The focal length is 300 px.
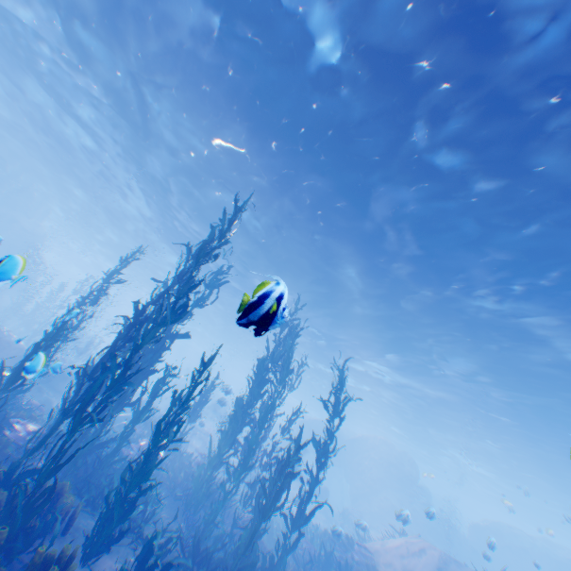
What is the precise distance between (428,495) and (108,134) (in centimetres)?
4632

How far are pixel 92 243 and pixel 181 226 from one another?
22.3m

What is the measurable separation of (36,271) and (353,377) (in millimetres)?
33491

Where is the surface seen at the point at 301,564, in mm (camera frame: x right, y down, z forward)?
(623, 10974, 12081)

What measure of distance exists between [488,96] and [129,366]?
34.0 ft

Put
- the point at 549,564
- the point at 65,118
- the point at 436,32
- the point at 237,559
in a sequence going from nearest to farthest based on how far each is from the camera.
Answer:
1. the point at 436,32
2. the point at 237,559
3. the point at 65,118
4. the point at 549,564

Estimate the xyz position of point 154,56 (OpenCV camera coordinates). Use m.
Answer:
(-4.76, -8.31, 10.74)

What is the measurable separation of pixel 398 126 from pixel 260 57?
470 cm

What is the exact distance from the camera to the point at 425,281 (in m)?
13.9

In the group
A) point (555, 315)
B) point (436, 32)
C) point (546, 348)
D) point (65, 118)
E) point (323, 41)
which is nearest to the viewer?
point (436, 32)

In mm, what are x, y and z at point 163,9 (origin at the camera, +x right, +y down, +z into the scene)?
(-3799, -8595, 9219)

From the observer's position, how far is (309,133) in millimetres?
10425

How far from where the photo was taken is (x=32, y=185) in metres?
28.4

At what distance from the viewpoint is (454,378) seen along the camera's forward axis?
20.6 metres

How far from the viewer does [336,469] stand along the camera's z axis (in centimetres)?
4055

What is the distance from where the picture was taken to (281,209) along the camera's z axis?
571 inches

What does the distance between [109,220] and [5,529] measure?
26.8m

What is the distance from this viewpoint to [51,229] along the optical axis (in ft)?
133

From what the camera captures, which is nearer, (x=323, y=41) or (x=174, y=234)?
(x=323, y=41)

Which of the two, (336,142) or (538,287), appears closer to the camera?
(336,142)

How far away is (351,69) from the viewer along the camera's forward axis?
26.9 ft

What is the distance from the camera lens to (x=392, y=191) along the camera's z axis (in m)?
10.8

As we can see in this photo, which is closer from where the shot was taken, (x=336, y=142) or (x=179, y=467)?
(x=336, y=142)
